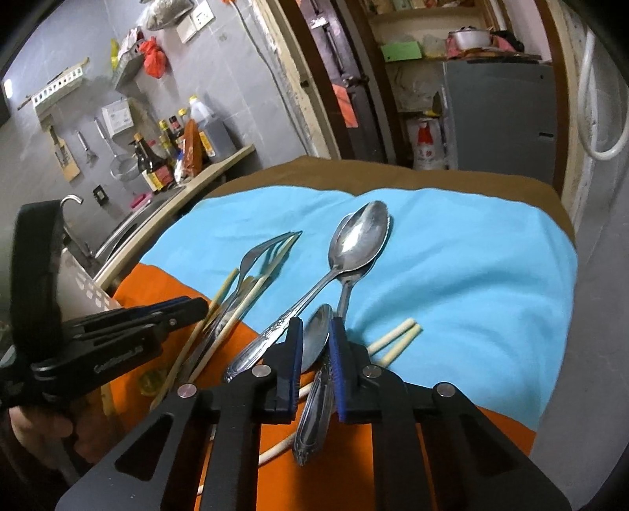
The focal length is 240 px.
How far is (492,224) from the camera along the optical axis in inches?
5.07

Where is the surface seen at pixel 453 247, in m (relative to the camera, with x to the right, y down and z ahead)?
(0.091, -0.010, 0.137)

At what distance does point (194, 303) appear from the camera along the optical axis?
0.571 feet

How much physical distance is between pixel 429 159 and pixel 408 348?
1.503m

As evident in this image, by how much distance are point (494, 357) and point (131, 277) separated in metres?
0.453

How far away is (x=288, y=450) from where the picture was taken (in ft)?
0.333

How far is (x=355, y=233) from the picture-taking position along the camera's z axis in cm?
17.2

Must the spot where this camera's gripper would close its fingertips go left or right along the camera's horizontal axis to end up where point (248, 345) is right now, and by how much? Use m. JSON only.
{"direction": "left", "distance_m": 0.046}

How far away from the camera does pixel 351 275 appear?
166 millimetres

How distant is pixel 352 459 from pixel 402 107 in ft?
6.299

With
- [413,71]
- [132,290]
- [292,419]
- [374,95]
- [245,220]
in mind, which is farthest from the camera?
[413,71]

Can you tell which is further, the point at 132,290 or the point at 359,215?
the point at 132,290

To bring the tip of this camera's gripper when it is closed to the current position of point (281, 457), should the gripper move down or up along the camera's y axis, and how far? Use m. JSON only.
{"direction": "down", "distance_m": 0.069}

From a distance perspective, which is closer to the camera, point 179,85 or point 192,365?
point 192,365

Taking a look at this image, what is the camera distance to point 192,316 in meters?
0.170

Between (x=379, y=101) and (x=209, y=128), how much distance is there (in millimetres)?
1135

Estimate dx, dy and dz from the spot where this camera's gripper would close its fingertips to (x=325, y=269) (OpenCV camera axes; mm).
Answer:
(9, -31, 52)

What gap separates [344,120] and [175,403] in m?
0.790

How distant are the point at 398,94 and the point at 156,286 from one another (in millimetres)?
1847

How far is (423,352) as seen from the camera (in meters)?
0.116

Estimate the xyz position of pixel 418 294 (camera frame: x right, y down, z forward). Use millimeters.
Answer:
(64, 19, 134)

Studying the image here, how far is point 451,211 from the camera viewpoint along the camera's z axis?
0.496 feet

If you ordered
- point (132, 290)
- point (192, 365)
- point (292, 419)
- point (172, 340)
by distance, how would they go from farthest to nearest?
point (132, 290) > point (172, 340) > point (192, 365) > point (292, 419)

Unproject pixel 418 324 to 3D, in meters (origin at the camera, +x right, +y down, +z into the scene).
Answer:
(0.061, 0.036, 0.126)

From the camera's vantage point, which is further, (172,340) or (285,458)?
(172,340)

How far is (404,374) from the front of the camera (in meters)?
0.112

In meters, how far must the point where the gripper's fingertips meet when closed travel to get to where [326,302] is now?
0.035
